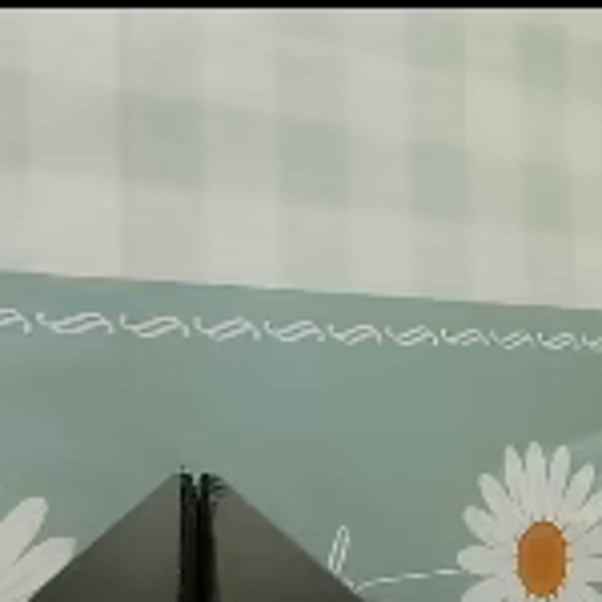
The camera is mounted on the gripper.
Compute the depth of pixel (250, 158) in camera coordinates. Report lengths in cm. Around 42.2 cm.
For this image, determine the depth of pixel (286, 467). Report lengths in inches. Around 16.4 in.
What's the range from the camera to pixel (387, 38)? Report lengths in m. Around 0.477 m.
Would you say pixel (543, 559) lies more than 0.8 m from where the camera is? Nope.
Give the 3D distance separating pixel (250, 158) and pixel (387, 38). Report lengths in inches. Around 4.1 in.
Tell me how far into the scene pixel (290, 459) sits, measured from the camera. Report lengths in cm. Around 41.8 cm.
